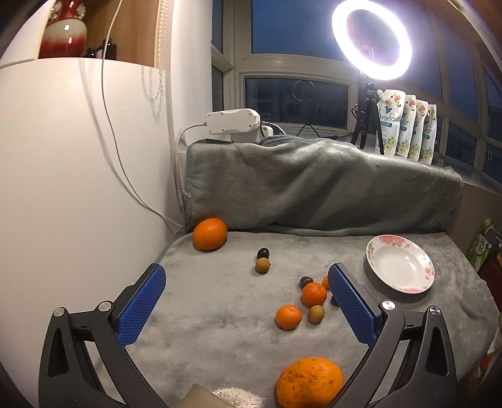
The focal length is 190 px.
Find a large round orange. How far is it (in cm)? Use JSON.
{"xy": [210, 234], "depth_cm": 37.9}
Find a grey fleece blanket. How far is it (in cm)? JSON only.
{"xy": [211, 332], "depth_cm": 22.6}
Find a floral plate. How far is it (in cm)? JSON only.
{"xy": [398, 261], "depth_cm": 31.3}
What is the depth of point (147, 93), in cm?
28.3
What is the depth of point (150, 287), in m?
0.08
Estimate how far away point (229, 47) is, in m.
0.82
